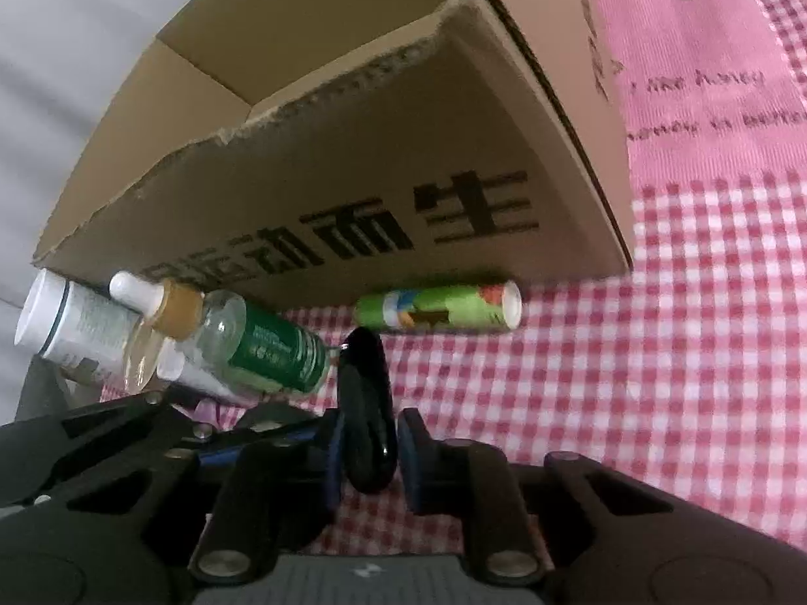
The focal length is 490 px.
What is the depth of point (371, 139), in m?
0.095
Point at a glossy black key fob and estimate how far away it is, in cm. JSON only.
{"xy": [364, 410], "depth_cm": 13.1}
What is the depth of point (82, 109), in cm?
102.2
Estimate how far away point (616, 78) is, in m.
0.157
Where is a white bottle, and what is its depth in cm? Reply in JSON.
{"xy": [67, 325], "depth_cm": 23.1}
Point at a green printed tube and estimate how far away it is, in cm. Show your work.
Location: (436, 312)
Edge pixels: (437, 287), (438, 328)
Span in the image = sqrt((438 - 437)**2 + (328 - 287)**2) = 41 px
Actual span ~ 1.4 cm
Depth = focal length * actual span / span in the image = 490 * 1.4 / 41 = 16.7 cm
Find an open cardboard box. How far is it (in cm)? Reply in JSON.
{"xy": [361, 169], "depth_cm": 10.6}
